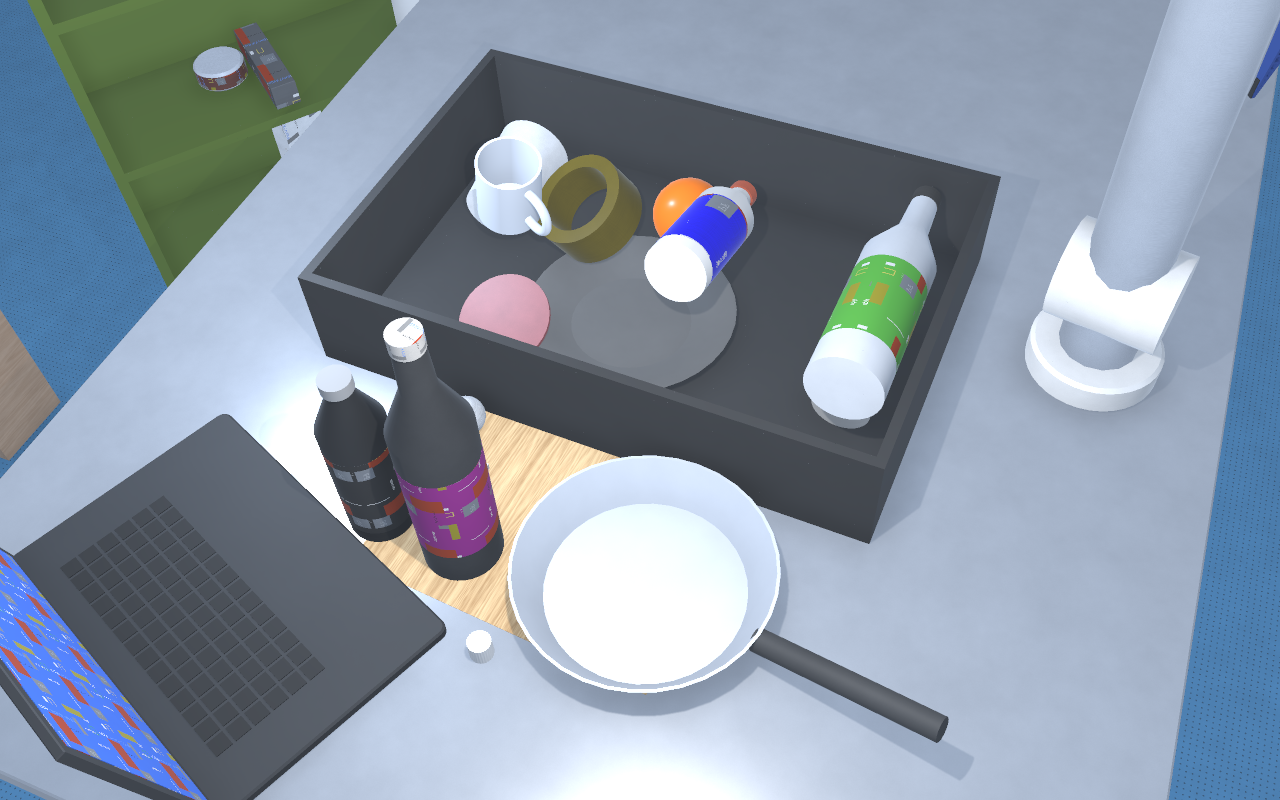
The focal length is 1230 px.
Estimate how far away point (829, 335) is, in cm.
111.3
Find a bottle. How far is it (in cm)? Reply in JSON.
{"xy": [701, 241], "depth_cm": 117.4}
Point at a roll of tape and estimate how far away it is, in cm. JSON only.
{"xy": [608, 221], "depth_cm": 128.0}
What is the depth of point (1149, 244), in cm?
107.2
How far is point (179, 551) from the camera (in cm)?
114.6
